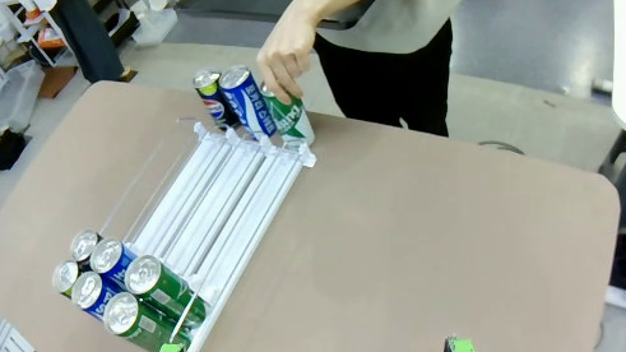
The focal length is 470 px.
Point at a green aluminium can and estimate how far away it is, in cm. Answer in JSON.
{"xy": [291, 117], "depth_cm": 69.0}
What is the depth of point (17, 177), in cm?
247.0
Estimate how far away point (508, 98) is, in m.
1.850
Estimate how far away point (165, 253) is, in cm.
70.5
